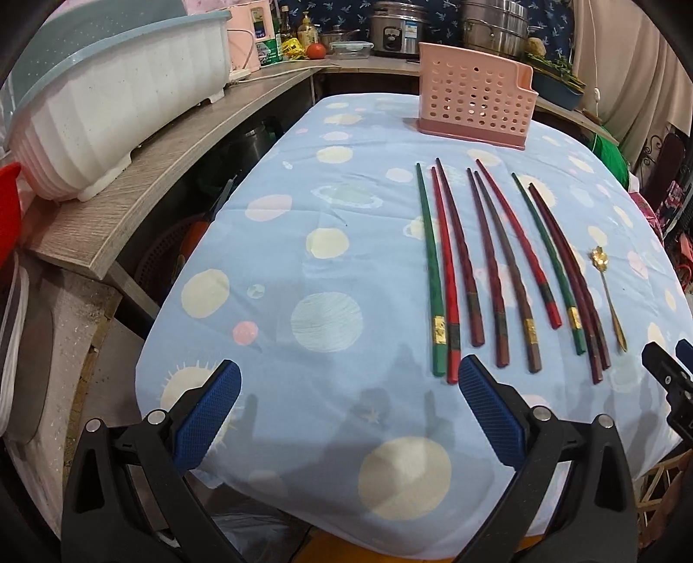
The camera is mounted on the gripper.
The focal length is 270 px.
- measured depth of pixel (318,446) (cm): 13
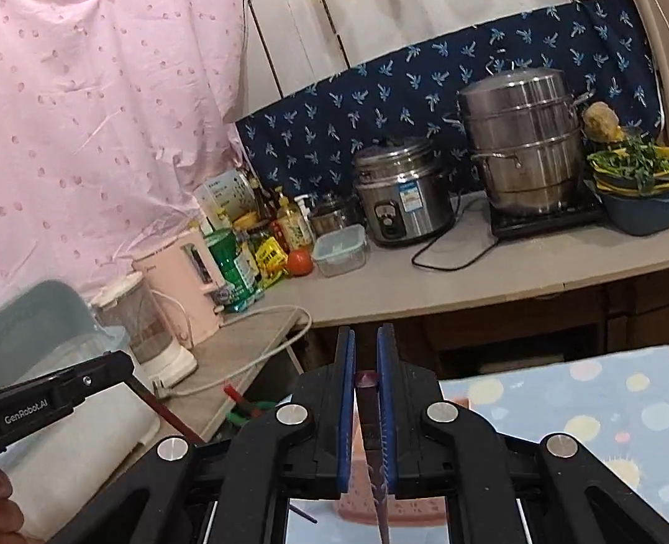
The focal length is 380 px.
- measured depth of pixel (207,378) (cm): 71
